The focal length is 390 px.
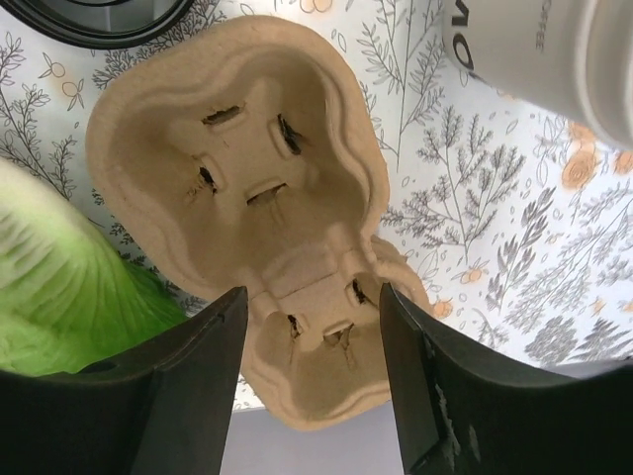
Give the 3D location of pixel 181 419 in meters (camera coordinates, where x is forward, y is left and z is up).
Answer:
(0.077, 0.027, -0.035)

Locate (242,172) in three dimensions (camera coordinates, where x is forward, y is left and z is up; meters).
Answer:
(0.194, 0.037, 0.034)

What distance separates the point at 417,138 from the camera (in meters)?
0.24

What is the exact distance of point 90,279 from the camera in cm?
16.9

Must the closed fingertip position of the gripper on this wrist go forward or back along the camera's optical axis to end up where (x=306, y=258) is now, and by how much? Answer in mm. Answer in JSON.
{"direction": "forward", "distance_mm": 31}

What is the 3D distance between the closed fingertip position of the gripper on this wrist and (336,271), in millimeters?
38

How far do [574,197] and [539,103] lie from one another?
16.4 cm

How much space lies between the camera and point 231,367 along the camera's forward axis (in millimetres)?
120

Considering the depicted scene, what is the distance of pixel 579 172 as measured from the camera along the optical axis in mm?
276

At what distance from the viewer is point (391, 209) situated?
10.14 inches

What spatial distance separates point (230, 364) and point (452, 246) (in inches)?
8.30

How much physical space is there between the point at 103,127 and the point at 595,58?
0.517 feet

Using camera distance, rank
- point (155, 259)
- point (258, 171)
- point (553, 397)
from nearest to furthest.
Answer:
point (553, 397) < point (155, 259) < point (258, 171)

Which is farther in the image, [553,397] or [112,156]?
[112,156]

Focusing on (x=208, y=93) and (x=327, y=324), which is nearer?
(x=208, y=93)

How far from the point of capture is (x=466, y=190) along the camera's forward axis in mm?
263

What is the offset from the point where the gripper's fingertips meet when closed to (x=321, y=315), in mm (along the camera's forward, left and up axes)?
(100, -5, -28)

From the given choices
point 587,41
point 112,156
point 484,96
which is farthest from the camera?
point 484,96

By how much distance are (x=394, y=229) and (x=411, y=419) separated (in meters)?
0.18

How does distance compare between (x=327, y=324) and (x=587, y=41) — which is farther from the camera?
(x=327, y=324)

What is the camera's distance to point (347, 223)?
18.1 centimetres

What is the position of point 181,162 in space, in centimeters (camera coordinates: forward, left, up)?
(17.6, 6.1, 3.6)

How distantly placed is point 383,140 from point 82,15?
0.523 feet

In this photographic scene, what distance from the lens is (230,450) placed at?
33.2 centimetres

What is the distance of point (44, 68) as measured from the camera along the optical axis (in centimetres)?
17.9

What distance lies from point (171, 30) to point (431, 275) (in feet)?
0.75

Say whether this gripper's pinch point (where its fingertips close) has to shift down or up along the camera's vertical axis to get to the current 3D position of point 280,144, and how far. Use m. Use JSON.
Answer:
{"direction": "up", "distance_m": 0.066}
